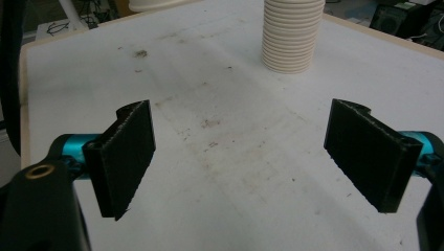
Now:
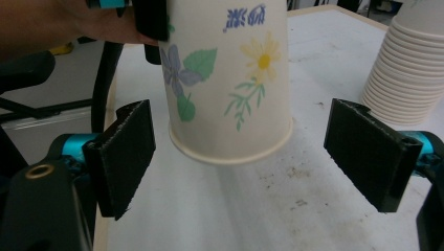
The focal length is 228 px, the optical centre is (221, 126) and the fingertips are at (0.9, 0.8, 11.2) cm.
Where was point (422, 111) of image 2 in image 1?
[305, 58]
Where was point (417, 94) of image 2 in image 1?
[297, 45]
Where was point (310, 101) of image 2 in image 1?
[221, 67]
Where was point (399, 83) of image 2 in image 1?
[282, 38]
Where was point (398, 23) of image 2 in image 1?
out of view
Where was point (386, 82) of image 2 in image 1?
[274, 39]
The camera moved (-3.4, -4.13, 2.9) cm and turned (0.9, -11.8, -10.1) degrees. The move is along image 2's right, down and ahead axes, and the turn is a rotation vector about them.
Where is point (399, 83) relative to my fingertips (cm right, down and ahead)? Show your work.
Match in image 1: (282, 38)
Lens distortion: small
Without the rotation = (282, 38) rotated by (-0.9, 11.8, 10.1) degrees = (351, 52)
Shift in x = 351 - 399 = -48 px
Pixels from centre = 351 - 221 = 130 px
Depth = (focal length × move right - pixels from centre × move ahead) / shift = (228 × (-3.4) - 130 × 2.9) / (-48) = (-775.2 - 377) / (-48) = -1152.2 / (-48) = 24.0 cm
Right of the camera ≈ 19.0 cm
Down from the camera ≈ -4.6 cm
Offset = (right, down, depth) - fingertips = (19.0, -4.6, 24.0) - (0.9, 0.8, 11.2) = (18.1, -5.4, 12.8) cm
Would the fingertips close on that exact spot? no
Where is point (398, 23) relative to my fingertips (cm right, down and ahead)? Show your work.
Match in image 1: out of view, so can't triangulate
Depth ≈ 21.6 cm
Right of the camera ≈ 17.0 cm
Down from the camera ≈ -9.8 cm
Offset = (right, down, depth) - fingertips = (17.0, -9.8, 21.6) - (0.9, 0.8, 11.2) = (16.1, -10.6, 10.4) cm
Would the fingertips close on that exact spot? no
